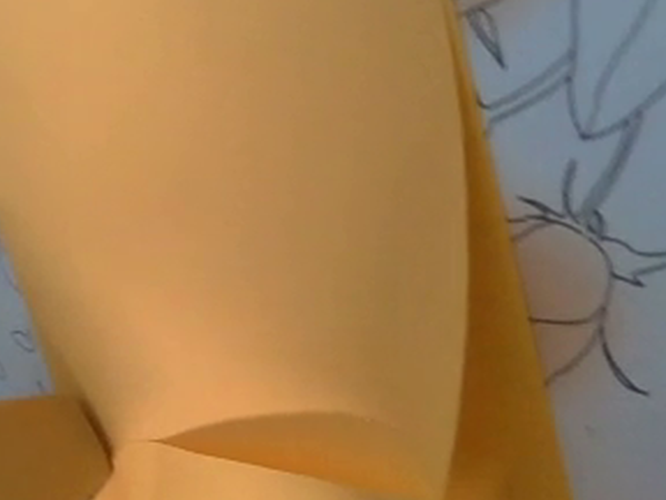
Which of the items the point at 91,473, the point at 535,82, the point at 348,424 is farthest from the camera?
the point at 91,473

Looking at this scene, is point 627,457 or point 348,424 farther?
point 348,424

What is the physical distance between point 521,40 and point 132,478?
0.323 ft

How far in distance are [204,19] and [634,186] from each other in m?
0.06

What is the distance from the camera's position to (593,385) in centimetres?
8.6

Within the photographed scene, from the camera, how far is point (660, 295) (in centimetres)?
8.0

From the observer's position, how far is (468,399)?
0.316ft

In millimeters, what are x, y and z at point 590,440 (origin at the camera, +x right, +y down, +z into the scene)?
(24, 18, 88)

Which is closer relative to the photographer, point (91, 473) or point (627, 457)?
point (627, 457)

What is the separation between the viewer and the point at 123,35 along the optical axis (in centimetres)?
11.9

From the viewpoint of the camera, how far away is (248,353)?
0.12 metres

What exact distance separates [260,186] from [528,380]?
0.129ft

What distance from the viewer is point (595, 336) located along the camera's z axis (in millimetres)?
85

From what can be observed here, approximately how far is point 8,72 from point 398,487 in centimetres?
8.7

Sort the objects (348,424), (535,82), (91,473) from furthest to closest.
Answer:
1. (91,473)
2. (348,424)
3. (535,82)

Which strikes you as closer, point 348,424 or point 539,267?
point 539,267

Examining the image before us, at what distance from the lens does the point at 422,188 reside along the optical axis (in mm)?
94

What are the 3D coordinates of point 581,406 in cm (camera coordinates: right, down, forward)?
(2.3, 1.5, 8.8)

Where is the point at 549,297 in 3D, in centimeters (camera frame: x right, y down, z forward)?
(2.0, 0.5, 8.7)

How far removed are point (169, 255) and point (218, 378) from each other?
0.059ft

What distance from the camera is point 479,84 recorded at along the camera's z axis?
3.41 inches

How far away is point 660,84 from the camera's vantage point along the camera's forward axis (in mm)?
76

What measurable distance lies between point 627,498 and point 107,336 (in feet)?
0.27
